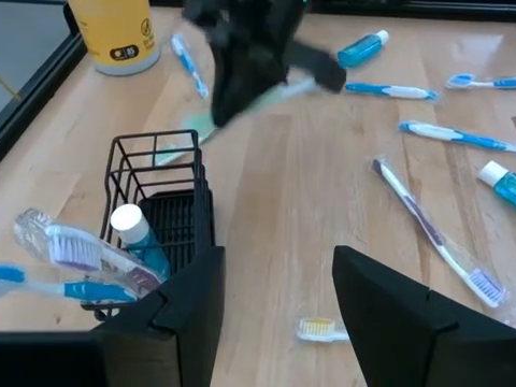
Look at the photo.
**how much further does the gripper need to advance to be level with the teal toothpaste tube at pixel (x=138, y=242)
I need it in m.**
Looking down the gripper's axis, the fingertips are behind the teal toothpaste tube at pixel (x=138, y=242) by 0.134 m.

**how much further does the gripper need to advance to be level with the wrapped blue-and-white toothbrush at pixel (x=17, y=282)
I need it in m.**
Looking down the gripper's axis, the fingertips are behind the wrapped blue-and-white toothbrush at pixel (x=17, y=282) by 0.037 m.

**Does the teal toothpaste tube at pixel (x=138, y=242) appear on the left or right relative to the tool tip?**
Relative to my fingers, the teal toothpaste tube at pixel (x=138, y=242) is on my left.

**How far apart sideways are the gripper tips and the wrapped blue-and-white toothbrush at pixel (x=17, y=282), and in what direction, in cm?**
The lateral move that lines the hand up with the wrapped blue-and-white toothbrush at pixel (x=17, y=282) is 11.4 cm to the left.

